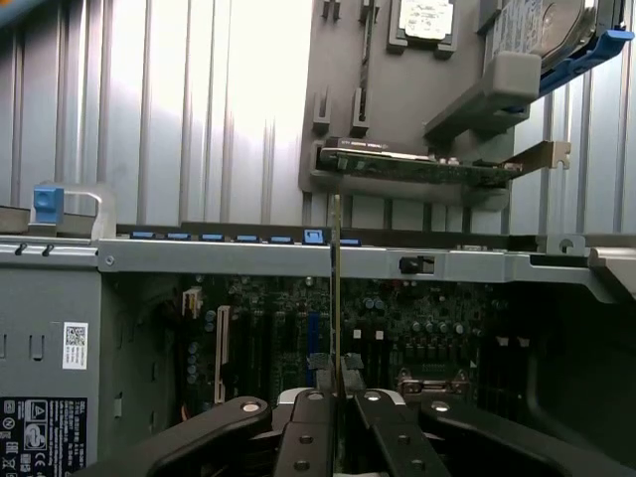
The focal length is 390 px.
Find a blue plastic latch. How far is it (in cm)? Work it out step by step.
Position in the image: (49, 198)
Endpoints: (48, 185), (48, 224)
Size in pixels = 224 - 185 = 39 px
Real size ≈ 2.1 cm
Depth = focal length × real size / size in pixels = 390 × 2.1 / 39 = 21.0 cm
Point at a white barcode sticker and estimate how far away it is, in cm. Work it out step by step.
Position in the image: (76, 345)
Endpoints: (74, 369), (75, 322)
Size in pixels = √((75 - 74)² + (369 - 322)²) = 47 px
Real size ≈ 2.6 cm
Depth = focal length × real size / size in pixels = 390 × 2.6 / 47 = 21.6 cm
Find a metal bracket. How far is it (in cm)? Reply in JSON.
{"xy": [543, 156], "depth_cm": 27.7}
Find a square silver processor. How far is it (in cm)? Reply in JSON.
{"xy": [425, 18], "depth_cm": 36.2}
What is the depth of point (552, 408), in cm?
34.8
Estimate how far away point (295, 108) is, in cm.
38.0
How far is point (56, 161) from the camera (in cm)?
36.8
